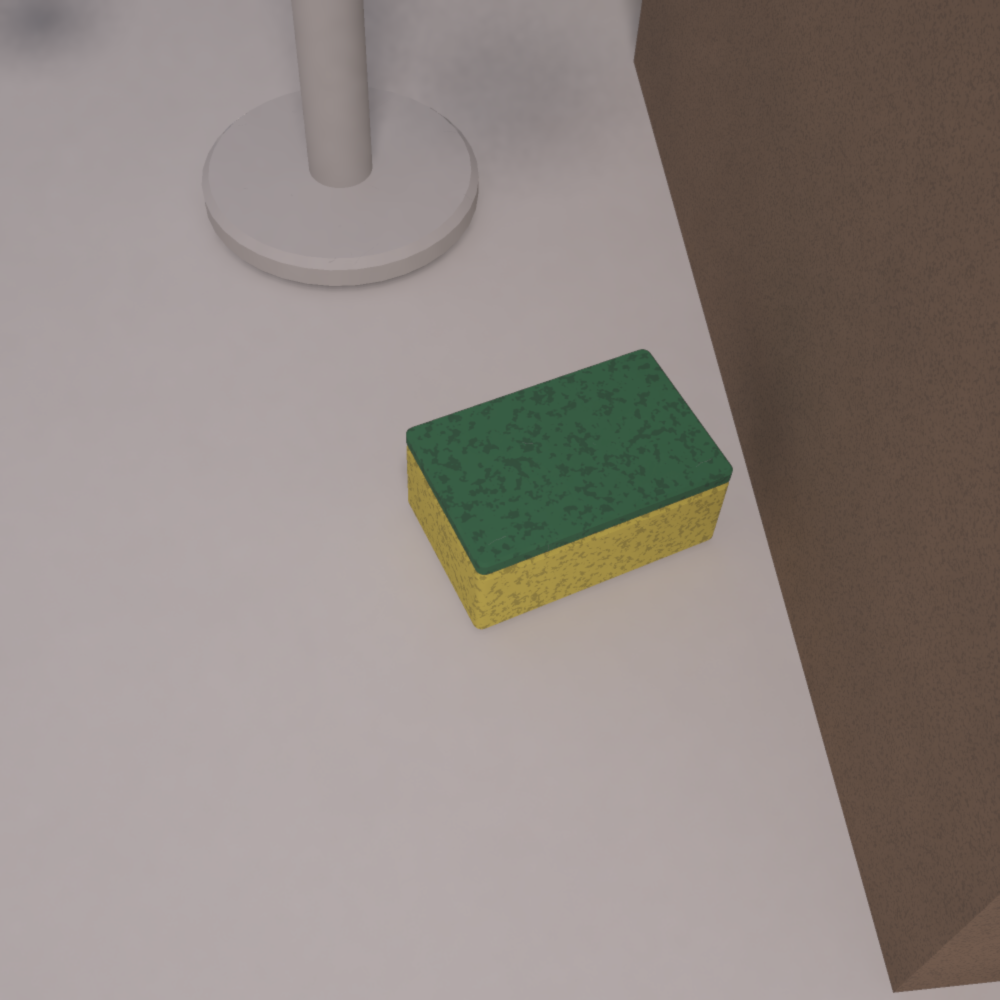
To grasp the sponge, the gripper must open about 0.065m.
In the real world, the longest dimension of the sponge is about 0.093m.
